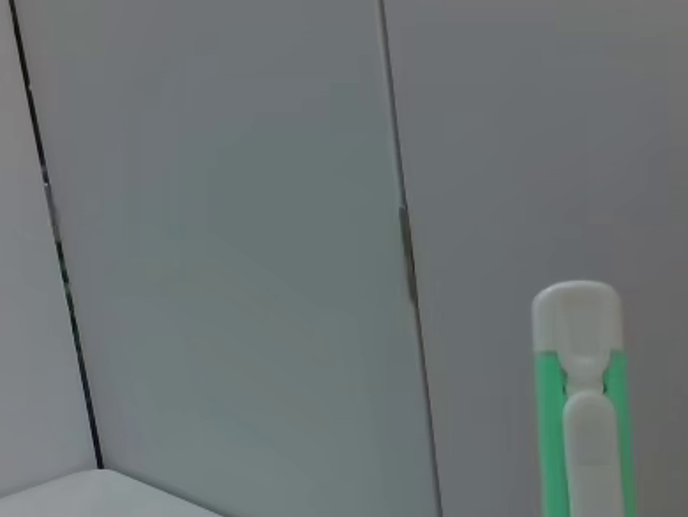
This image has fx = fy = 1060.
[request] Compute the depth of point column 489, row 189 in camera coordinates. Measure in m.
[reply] 0.472 metres.
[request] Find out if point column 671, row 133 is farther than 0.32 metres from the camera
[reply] Yes.
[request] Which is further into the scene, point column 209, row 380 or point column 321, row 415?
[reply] Point column 209, row 380.
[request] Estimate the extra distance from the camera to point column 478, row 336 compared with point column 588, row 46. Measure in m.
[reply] 0.078 metres.
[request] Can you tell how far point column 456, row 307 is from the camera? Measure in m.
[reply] 0.503 metres.
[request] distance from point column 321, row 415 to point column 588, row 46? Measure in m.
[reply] 0.277 metres.
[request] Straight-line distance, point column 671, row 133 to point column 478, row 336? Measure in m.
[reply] 0.140 metres.
